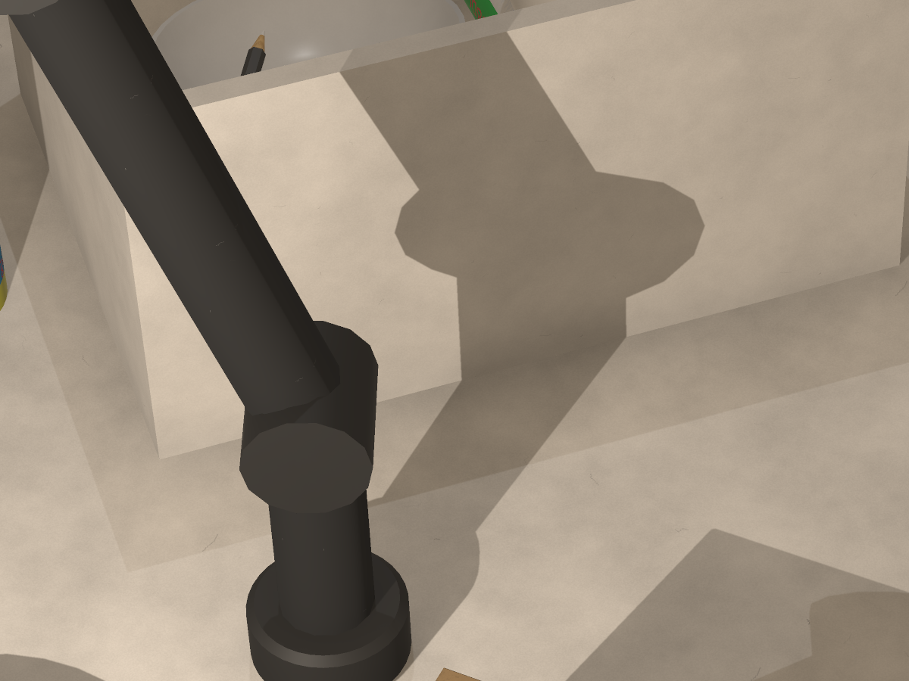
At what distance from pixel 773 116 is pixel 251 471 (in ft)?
1.174

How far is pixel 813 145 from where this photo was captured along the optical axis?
1.727 metres

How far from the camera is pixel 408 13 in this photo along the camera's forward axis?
1.862m

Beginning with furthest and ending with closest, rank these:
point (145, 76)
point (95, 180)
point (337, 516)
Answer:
point (95, 180)
point (337, 516)
point (145, 76)

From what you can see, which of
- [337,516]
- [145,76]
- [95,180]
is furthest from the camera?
[95,180]

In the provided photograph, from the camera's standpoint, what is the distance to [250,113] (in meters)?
1.593

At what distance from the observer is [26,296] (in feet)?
5.952

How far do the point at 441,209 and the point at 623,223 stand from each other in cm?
10.2

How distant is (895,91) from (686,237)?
12.7cm

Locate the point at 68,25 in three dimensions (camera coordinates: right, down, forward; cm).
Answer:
(-15.0, -12.2, 134.3)

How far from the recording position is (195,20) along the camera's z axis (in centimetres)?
185.7

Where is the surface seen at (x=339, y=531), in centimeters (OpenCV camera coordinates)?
(-5.1, 8.6, 154.9)

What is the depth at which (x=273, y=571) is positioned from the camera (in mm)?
1624

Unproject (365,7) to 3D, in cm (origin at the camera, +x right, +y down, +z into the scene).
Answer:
(-4.8, -18.1, 187.6)

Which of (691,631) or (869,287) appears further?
(869,287)

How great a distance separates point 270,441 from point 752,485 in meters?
0.309

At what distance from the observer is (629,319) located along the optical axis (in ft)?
5.802

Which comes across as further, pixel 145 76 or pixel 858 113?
pixel 858 113

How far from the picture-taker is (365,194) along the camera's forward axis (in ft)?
5.415

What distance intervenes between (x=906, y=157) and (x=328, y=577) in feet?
1.300

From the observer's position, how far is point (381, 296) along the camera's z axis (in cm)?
170.0

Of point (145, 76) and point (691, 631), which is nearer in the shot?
point (145, 76)

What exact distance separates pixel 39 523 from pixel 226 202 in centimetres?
33.0
